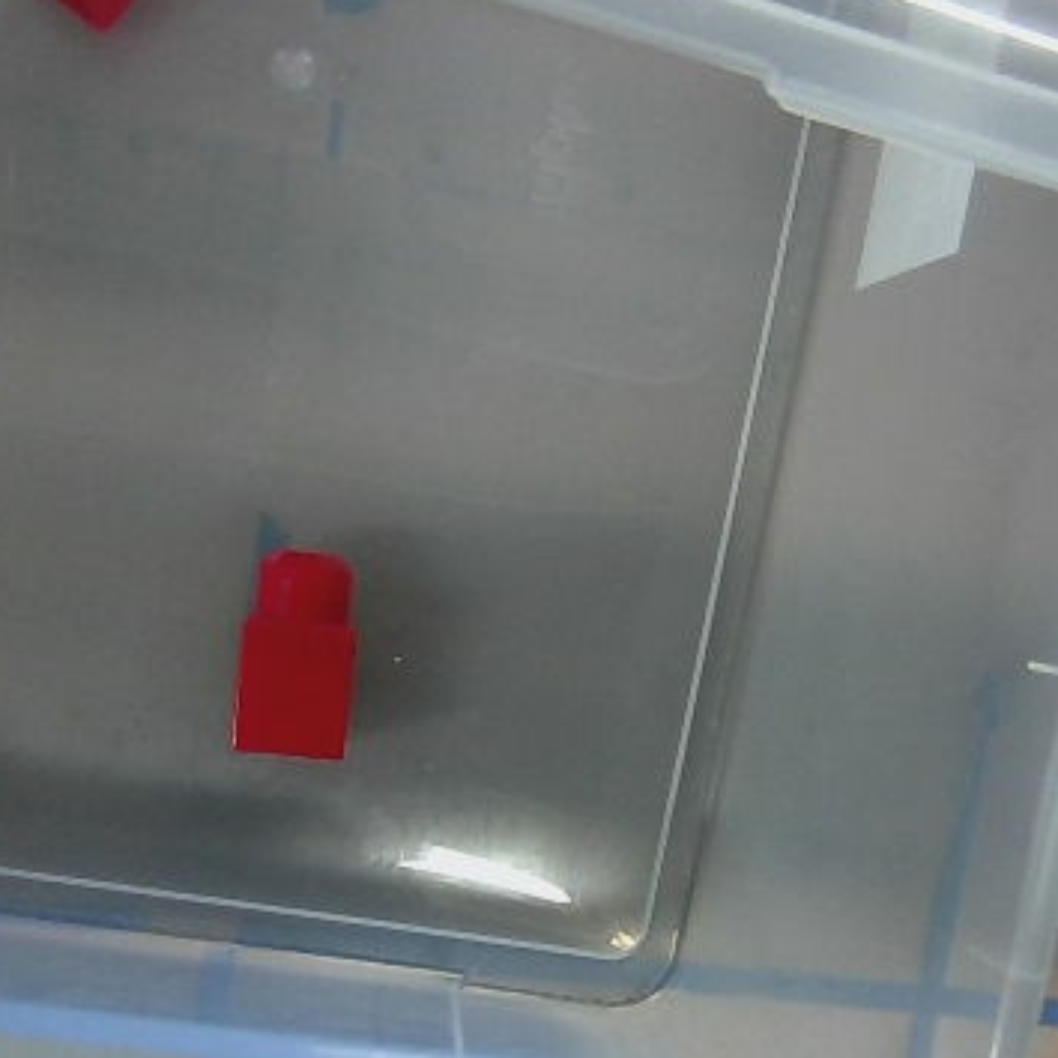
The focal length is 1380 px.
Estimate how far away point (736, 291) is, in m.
0.432
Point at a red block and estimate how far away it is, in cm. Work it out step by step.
Location: (300, 644)
Endpoints: (287, 755), (306, 550)
Size in pixels = sqrt((306 - 287)^2 + (755 - 550)^2) = 206 px
Actual size ≈ 5.8 cm
Depth = focal length * actual size / size in pixels = 1380 * 5.8 / 206 = 38.9 cm
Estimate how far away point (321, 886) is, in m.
0.425
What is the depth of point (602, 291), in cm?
42.4
